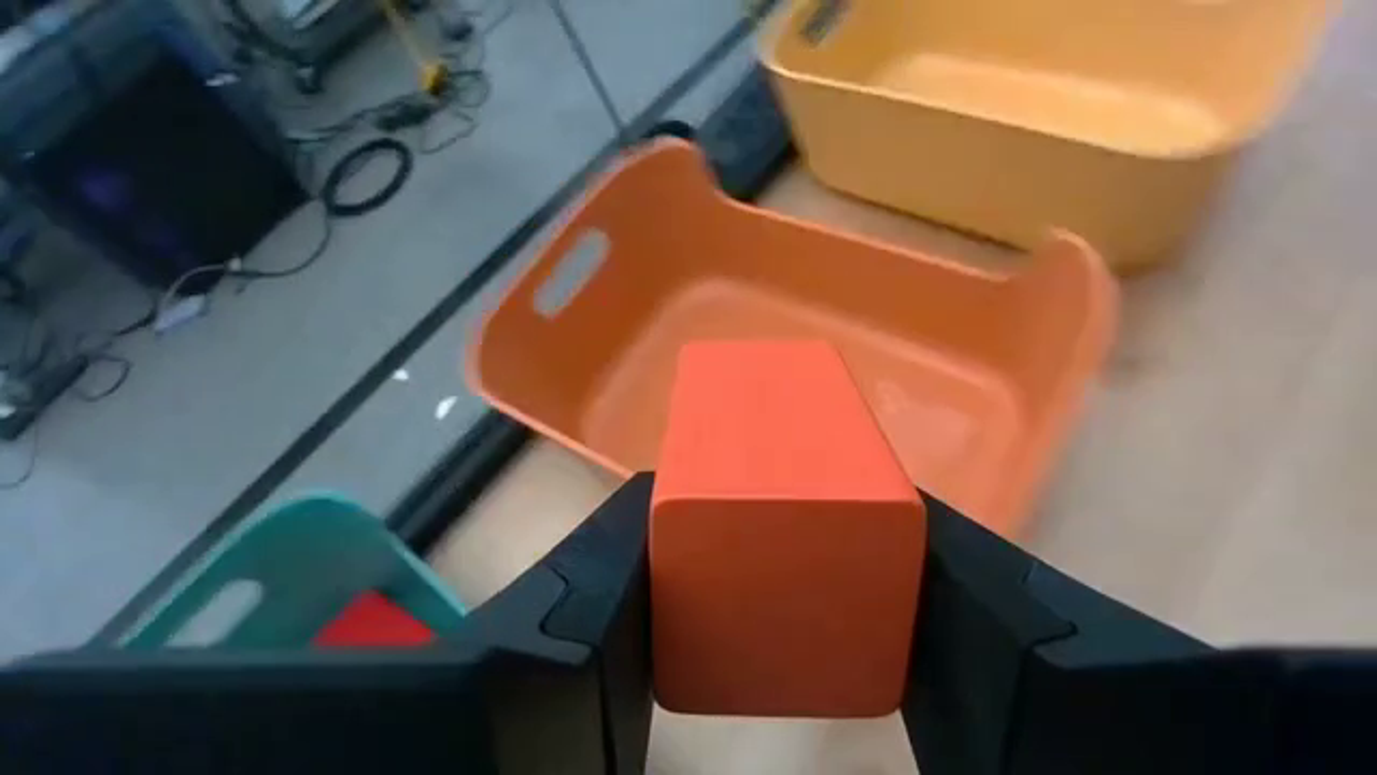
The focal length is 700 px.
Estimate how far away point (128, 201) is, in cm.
177.0
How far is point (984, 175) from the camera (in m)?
0.292
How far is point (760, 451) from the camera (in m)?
0.085
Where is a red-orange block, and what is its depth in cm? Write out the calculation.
Pixel: (786, 506)
Edges: (650, 528), (924, 528)
Size in the image = 924 - 650 = 274 px
Real size ≈ 3.0 cm
Depth = focal length · real size / size in the image = 700 · 3.0 / 274 = 7.7 cm
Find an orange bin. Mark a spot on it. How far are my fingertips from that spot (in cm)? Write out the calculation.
Where the fingertips would meet: pixel (758, 516), depth ≈ 11.0 cm
Orange bin: pixel (672, 268), depth ≈ 34.1 cm
Ahead = object depth - fingertip depth = 34.1 - 11.0 = 23.1 cm
Right of the fingertips ≈ -2.1 cm
Down from the fingertips ≈ -8.1 cm
Straight-line distance = √(ahead² + right² + down²) = √(23.1² + (-2.1)² + (-8.1)²) = 24.6 cm
